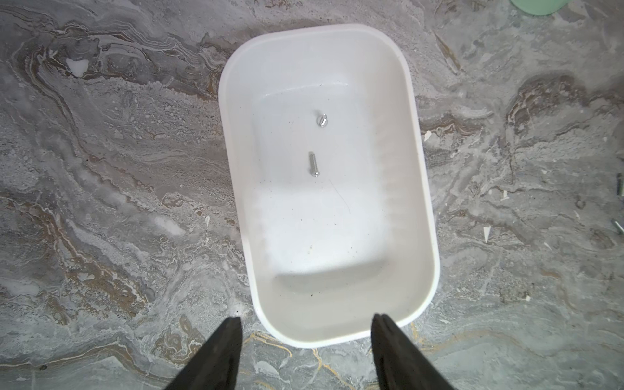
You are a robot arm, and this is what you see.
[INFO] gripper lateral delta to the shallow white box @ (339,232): 4 cm right
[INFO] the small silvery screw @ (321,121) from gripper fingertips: 19 cm
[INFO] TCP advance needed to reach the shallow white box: 14 cm
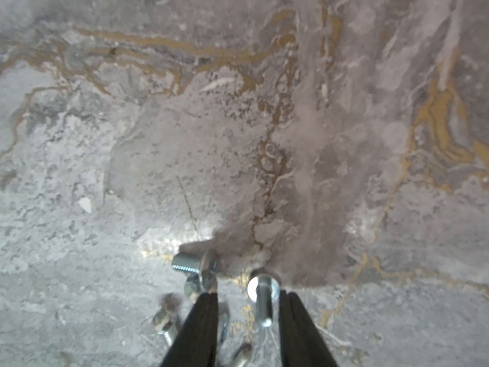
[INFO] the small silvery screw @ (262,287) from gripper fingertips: 1 cm
